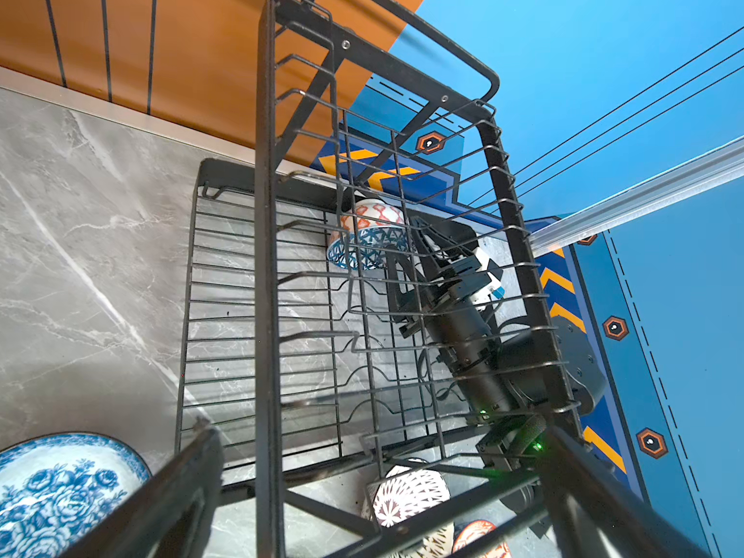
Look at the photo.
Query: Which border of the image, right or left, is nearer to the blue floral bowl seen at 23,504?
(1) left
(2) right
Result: 1
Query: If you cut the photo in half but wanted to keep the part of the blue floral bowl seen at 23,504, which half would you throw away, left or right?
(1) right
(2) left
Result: 1
